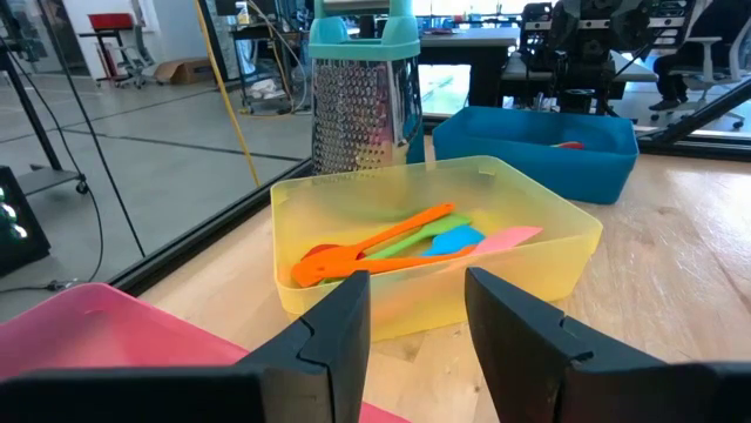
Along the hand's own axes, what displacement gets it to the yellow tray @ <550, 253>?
right by 11.6 centimeters; down by 6.6 centimeters; forward by 15.7 centimeters

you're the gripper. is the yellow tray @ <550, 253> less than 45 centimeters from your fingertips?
yes

